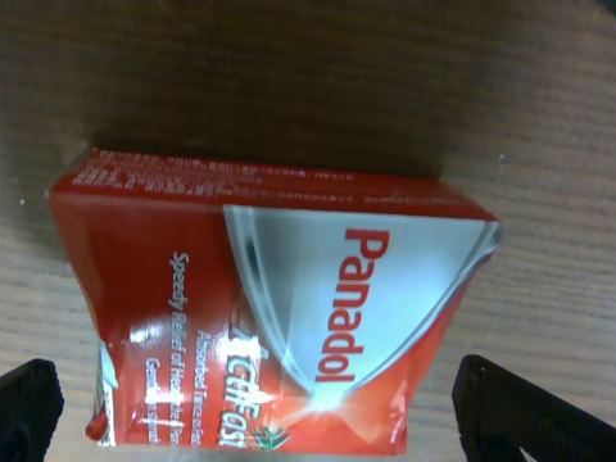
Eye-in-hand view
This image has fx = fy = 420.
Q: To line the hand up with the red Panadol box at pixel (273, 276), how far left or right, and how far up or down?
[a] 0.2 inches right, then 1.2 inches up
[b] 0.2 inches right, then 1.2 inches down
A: a
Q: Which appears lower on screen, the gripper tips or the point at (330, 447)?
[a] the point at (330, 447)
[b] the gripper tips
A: a
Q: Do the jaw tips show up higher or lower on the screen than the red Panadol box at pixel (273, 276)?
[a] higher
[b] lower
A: b
